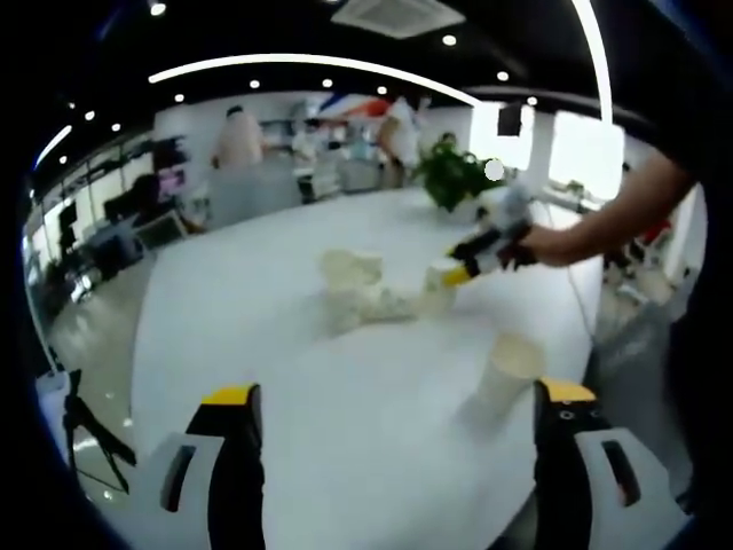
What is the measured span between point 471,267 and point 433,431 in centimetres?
24.0

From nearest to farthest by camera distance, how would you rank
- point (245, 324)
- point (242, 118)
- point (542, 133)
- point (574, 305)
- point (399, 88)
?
point (245, 324) < point (574, 305) < point (242, 118) < point (542, 133) < point (399, 88)

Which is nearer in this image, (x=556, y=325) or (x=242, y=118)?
(x=556, y=325)

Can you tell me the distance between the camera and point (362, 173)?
266.4cm

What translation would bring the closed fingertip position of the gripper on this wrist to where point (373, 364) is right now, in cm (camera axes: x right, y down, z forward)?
(-2.3, 6.5, 20.4)

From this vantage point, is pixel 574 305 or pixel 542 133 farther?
pixel 542 133

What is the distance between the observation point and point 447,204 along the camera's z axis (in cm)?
82.8

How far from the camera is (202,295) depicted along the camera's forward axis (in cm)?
44.3

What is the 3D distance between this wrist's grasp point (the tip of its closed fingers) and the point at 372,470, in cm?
16.4

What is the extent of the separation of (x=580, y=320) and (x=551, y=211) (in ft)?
4.144

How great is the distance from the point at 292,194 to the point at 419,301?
0.979 metres

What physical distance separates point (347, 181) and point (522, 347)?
9.008 ft

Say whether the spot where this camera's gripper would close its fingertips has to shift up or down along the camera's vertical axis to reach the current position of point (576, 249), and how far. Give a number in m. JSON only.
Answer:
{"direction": "up", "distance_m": 0.102}

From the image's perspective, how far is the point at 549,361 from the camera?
322 mm

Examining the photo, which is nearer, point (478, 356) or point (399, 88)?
point (478, 356)

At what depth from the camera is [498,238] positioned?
1.214 feet

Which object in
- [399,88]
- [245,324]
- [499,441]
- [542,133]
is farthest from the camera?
[399,88]

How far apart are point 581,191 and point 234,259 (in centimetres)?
466.0

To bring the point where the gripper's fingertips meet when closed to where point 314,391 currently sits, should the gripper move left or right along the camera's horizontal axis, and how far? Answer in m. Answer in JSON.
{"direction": "left", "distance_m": 0.098}

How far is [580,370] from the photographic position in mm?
296

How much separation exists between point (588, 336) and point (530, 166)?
5.329 metres

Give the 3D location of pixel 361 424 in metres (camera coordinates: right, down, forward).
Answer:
(-0.036, 0.165, 0.248)

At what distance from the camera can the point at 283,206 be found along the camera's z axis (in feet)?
3.472

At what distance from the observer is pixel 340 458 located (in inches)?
8.18

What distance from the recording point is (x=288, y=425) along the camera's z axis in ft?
0.769

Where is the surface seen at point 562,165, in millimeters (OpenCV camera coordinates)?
(3497, -2392, 3676)

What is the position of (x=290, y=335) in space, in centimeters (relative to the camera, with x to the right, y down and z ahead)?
(-16.6, 8.6, 36.8)
